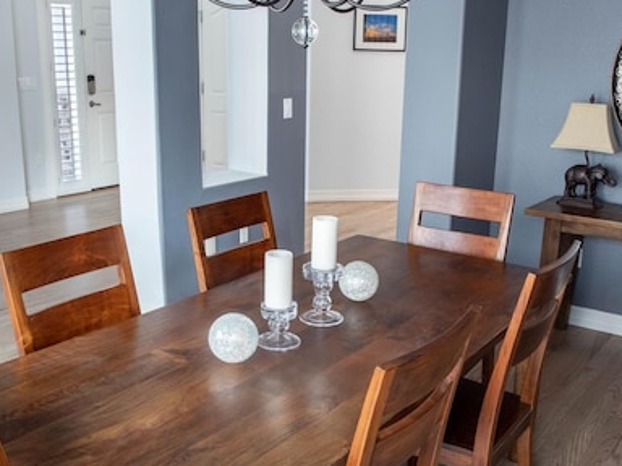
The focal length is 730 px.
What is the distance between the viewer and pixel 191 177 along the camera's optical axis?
13.0ft

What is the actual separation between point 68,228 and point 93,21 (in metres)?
2.32

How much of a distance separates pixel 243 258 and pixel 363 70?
4878 millimetres

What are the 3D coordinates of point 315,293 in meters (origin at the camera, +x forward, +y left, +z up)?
(2.27, -0.01, -0.19)

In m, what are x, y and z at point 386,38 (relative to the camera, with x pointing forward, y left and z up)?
(7.13, -0.73, 1.87)

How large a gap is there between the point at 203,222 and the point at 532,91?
2317 mm

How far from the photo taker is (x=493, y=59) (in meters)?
3.93

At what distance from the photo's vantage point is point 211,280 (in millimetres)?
2455

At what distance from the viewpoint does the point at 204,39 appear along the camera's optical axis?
5.46m

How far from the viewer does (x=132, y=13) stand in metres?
3.74

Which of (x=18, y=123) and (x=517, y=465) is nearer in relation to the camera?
(x=517, y=465)

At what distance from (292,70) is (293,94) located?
148 millimetres

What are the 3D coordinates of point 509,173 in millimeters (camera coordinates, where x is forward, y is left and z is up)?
(4145, -1129, 335)

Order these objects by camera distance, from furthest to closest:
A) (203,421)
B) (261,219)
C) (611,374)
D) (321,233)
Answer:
(611,374), (261,219), (321,233), (203,421)

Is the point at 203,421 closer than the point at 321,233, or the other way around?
the point at 203,421

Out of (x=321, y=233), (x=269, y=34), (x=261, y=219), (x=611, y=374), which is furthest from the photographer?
(x=269, y=34)

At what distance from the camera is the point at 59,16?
694 centimetres

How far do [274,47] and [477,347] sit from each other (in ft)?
9.66

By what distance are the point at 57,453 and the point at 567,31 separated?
341 cm

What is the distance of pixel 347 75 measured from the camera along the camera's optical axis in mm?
7099

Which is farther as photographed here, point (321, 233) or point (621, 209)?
point (621, 209)

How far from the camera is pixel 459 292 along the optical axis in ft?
7.52

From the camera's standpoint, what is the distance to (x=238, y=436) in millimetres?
1411
